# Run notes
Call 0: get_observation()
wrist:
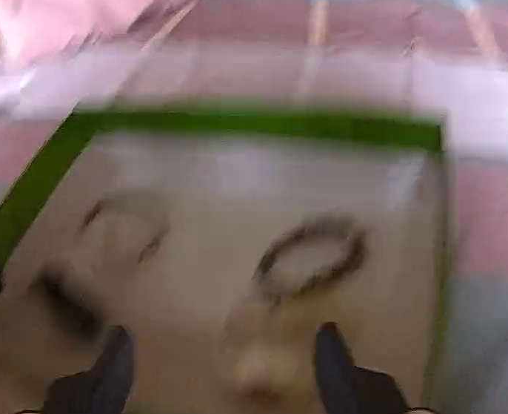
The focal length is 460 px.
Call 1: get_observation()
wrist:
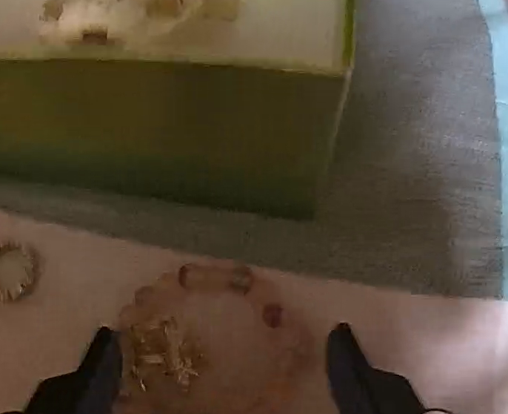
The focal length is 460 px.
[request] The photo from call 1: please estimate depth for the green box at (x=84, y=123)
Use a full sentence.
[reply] The estimated depth of the green box at (x=84, y=123) from the camera is 110 mm.
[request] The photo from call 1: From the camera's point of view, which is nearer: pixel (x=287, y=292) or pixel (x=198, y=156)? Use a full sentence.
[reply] Between pixel (x=287, y=292) and pixel (x=198, y=156), the one more in the foreground is pixel (x=198, y=156).
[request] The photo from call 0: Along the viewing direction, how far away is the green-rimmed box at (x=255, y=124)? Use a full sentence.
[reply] The depth of the green-rimmed box at (x=255, y=124) is 312 mm.
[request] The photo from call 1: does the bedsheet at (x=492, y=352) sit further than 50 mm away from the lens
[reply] Yep
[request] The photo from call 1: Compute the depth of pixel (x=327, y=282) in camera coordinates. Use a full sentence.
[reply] The camera sees pixel (x=327, y=282) at a depth of 139 mm.
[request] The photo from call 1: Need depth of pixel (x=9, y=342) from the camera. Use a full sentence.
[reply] Pixel (x=9, y=342) lies at roughly 133 mm from the camera.
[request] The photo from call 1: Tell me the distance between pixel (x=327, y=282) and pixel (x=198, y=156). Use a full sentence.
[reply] Measured in 3D, the distance from pixel (x=327, y=282) to pixel (x=198, y=156) is 57 mm.
